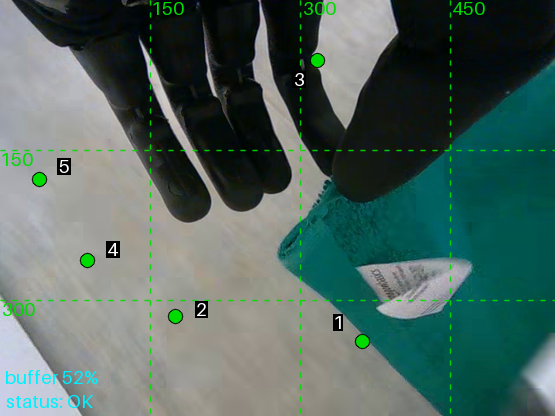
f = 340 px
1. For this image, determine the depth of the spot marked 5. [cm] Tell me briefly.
It's 61 centimeters away.
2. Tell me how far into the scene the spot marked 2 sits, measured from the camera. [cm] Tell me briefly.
About 54 centimeters.
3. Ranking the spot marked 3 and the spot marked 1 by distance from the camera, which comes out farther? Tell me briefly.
The farther one is the spot marked 3.
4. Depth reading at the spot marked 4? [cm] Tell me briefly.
The depth is 57 centimeters.
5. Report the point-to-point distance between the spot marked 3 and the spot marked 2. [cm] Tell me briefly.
52 centimeters or so.
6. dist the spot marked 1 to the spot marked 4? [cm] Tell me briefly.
About 47 centimeters, straight-line.
